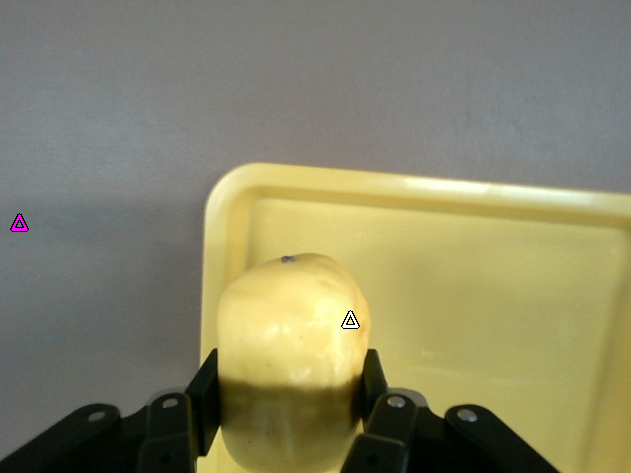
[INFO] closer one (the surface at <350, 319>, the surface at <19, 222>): the surface at <350, 319>
